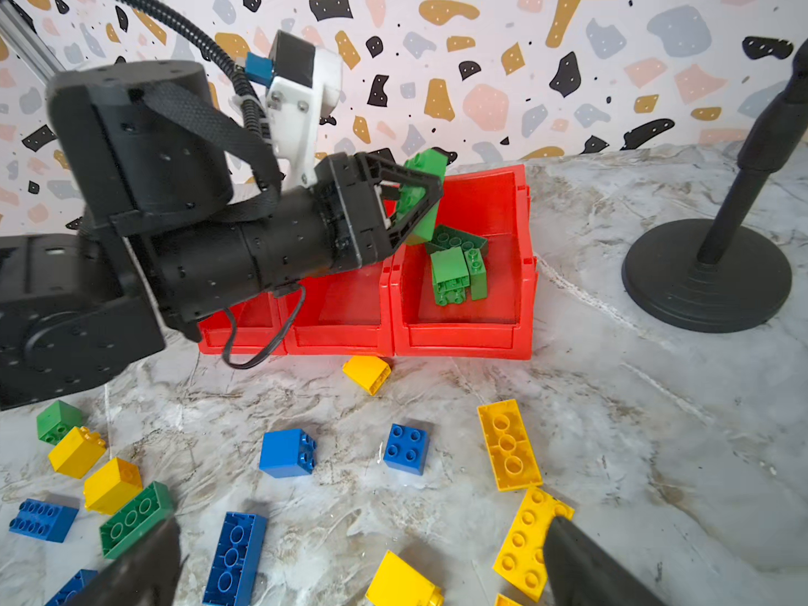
1. How far ahead, along the approach direction, is the green brick at (425, 165) from the gripper fingers?
about 24.5 centimetres
2. Camera view: the green brick at (425, 165) left or right of the gripper?
right
3. How far in front of the tool tip does the end bin at (462, 343) sit along the approach axis, ignoring sideways offset?
about 22.8 centimetres
4. In the image seen by the wrist camera, must the arm shift upward or downward to aim at the green brick at (425, 165)?
up
5. is the gripper right of the end bin at (462, 343)
Write 1 for yes and 0 for no.
0
